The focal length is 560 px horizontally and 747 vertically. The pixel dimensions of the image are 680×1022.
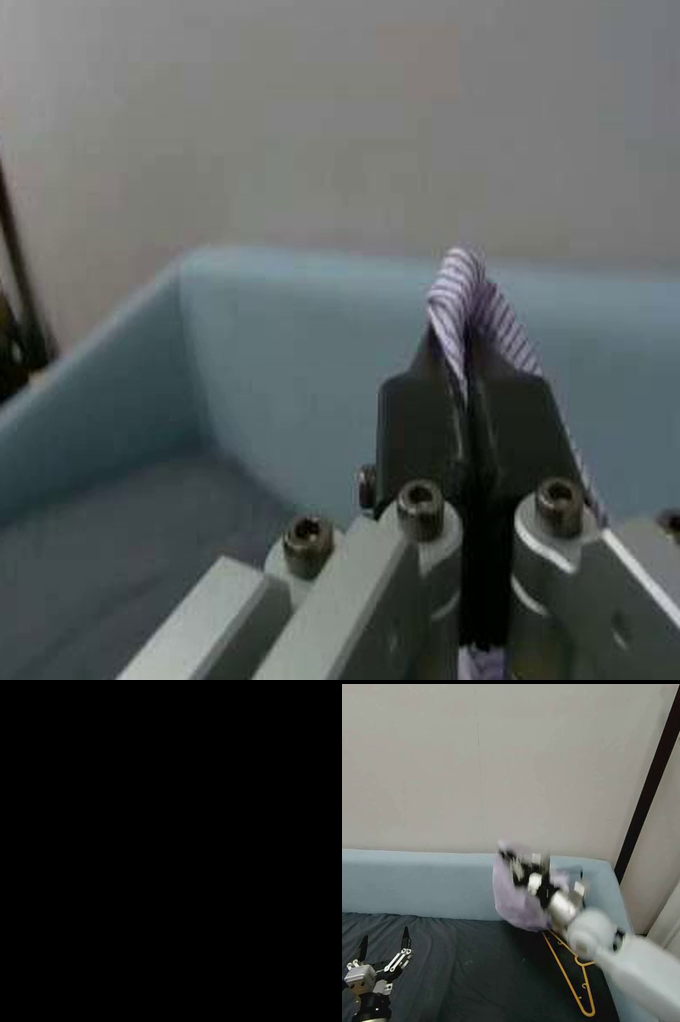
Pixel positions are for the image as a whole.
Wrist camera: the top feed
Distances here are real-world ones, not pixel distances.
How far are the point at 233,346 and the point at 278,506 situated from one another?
0.898 feet

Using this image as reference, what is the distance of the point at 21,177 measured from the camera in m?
2.839

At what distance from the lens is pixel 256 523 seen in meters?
1.083

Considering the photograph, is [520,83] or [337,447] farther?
[337,447]

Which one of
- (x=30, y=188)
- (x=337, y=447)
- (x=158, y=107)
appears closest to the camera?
(x=337, y=447)

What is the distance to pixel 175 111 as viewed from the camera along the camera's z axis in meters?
1.459

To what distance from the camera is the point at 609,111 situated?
621 millimetres

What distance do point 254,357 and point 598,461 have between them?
737 millimetres

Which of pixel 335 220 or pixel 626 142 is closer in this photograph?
pixel 626 142

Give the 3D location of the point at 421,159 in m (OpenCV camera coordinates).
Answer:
(0.127, -0.206, 0.854)

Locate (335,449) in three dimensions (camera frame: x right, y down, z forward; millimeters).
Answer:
(-5, 144, 983)

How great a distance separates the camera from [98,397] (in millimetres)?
1345

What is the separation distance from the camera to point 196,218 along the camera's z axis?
4.886ft

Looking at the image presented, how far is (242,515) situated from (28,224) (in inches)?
93.24

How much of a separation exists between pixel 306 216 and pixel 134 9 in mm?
766

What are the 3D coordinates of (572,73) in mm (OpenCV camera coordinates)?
(277, -238, 648)

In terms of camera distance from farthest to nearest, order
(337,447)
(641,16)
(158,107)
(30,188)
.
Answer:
(30,188), (158,107), (337,447), (641,16)

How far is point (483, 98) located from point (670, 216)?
0.272m

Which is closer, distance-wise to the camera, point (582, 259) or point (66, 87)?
point (582, 259)

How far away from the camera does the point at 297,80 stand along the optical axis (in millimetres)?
1053

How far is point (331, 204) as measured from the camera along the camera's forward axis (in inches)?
41.17

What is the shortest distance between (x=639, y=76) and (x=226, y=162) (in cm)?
93.2

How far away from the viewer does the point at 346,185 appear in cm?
100.4
